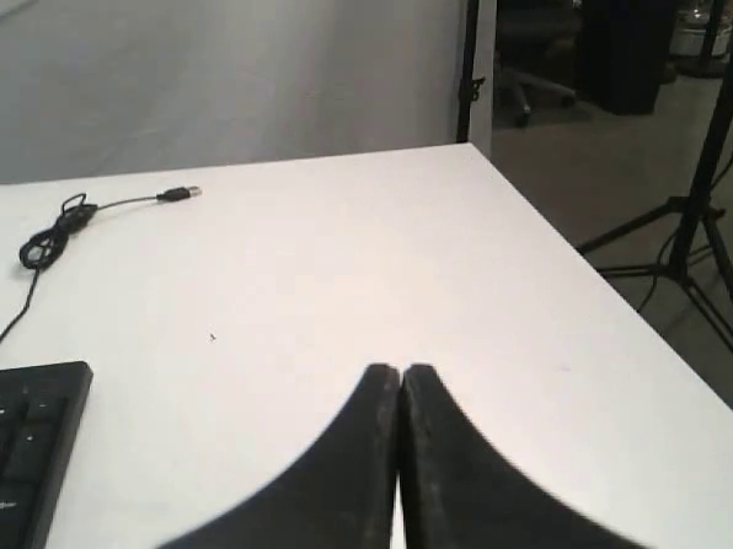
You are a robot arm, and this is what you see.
### Do you know how far the fingertips are from the keyboard at 42,398?
a: 282 mm
b: 1307 mm
c: 2814 mm
d: 607 mm
a

